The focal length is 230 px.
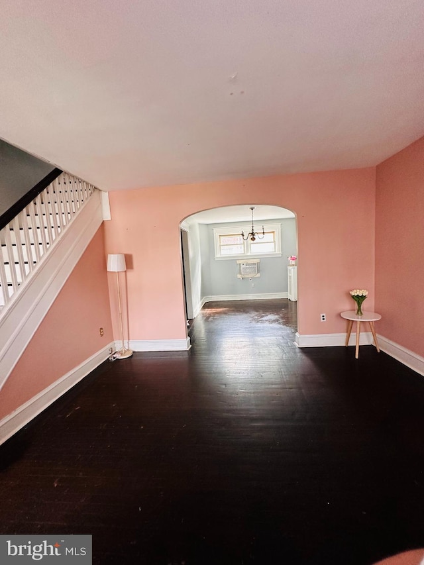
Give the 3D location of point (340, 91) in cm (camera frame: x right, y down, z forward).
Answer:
(83, -124, 147)

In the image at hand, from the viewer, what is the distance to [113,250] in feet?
11.1

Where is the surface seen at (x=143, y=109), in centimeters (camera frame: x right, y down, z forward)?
(-47, -118, 155)

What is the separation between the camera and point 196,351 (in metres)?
3.40

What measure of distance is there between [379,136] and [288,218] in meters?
4.44

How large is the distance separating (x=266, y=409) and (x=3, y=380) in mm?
2254

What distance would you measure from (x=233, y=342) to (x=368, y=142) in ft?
9.75

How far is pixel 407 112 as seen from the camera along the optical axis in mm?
1748

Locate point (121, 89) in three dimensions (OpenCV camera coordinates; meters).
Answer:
(-0.54, -1.15, 1.36)

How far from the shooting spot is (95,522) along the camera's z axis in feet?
4.02

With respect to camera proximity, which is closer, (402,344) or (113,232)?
(402,344)

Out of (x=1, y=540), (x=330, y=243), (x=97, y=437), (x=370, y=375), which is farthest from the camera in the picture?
(x=330, y=243)

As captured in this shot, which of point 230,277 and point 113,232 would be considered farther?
point 230,277

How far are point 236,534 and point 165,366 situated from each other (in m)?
1.99

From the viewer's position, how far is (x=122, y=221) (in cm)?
332

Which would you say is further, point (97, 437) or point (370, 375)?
point (370, 375)

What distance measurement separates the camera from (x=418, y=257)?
2.35 meters

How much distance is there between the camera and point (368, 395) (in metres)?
2.14

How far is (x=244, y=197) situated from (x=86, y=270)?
233cm

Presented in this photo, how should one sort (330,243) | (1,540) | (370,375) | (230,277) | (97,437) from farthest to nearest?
(230,277) > (330,243) > (370,375) > (97,437) > (1,540)

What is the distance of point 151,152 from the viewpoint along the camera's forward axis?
218 cm

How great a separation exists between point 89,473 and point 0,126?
99.6 inches

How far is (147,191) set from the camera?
325cm
